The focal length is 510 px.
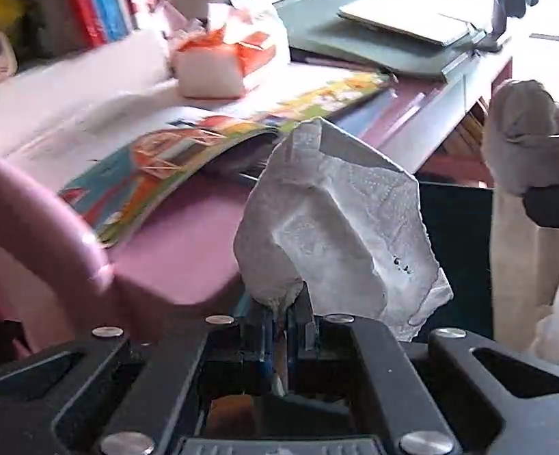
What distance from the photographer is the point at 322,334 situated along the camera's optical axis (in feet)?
0.356

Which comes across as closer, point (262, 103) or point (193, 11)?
point (262, 103)

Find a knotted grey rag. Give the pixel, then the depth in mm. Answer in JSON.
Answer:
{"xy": [533, 133], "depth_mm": 171}

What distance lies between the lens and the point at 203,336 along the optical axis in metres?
0.098

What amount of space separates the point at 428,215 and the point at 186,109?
0.256m

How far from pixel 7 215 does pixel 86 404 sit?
13.43 inches

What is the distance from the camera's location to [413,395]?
0.073 meters

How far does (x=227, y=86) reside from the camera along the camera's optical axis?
21.42 inches

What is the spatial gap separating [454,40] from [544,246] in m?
0.545

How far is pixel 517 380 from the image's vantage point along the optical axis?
0.077 meters

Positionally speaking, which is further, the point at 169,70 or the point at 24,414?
the point at 169,70

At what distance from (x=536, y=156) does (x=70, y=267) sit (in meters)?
0.293

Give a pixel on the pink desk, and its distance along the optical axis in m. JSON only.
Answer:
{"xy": [174, 256], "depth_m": 0.360}

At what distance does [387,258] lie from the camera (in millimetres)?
147

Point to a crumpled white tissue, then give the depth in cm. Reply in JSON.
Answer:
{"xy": [333, 233], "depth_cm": 14.2}

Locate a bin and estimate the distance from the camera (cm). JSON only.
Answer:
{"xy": [454, 243], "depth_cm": 40.7}

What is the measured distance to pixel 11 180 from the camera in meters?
0.358

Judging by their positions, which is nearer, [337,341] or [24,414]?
[24,414]

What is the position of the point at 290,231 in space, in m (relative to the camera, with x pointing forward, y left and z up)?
(0.139, -0.003, -0.001)

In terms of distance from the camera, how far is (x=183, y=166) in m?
0.392

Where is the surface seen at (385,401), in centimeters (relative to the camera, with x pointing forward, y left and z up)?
(7.2, -1.6, -2.6)
